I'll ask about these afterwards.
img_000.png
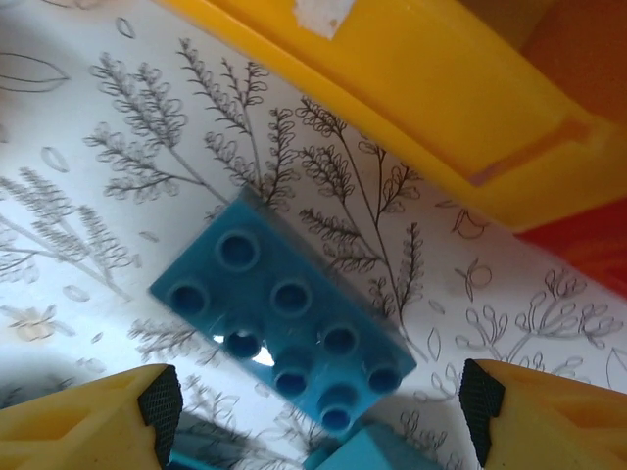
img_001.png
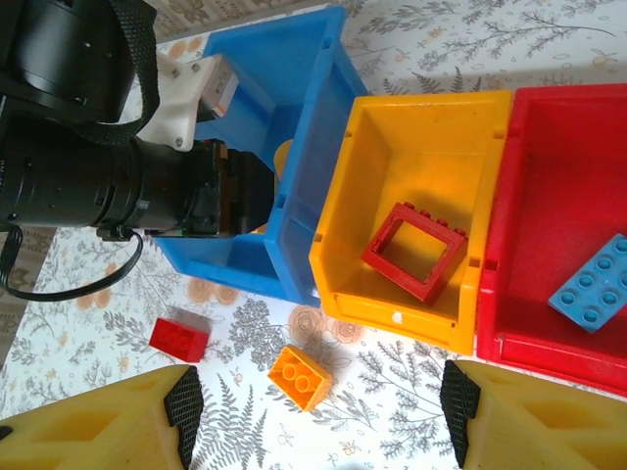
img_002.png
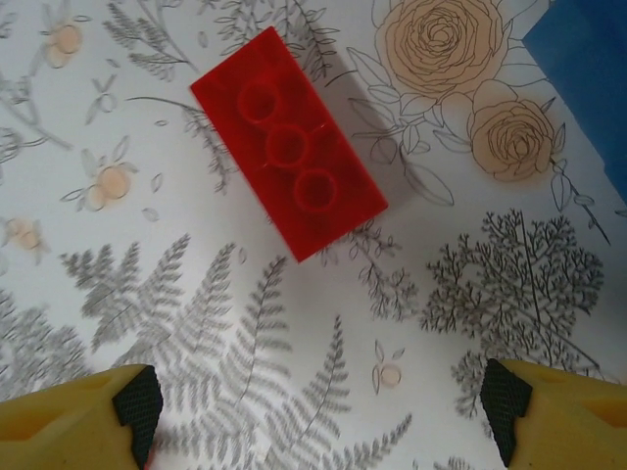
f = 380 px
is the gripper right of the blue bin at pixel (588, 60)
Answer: nope
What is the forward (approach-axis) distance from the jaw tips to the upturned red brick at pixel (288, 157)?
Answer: 5 cm
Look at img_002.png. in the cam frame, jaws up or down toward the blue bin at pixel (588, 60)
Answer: up
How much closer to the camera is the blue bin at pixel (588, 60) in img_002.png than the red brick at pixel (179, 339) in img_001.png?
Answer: 32 cm
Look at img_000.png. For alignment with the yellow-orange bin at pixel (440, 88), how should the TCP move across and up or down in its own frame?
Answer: 2 cm to the right / 7 cm up
